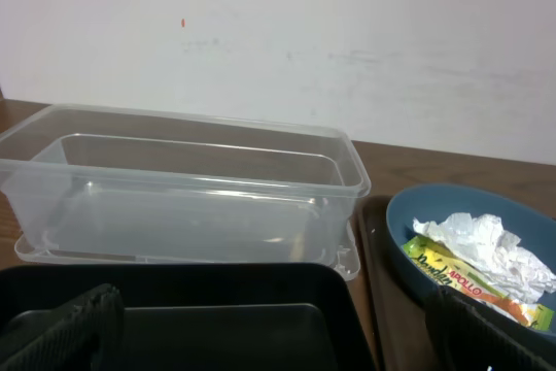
- the tissue at (483, 247) forward offset from the gripper tips along the approach axis (inches): 8.1
- the tissue at (483, 247) left/right of gripper: right
- fingertip advance needed to reach the wrapper at (467, 280) (inches): 6.7
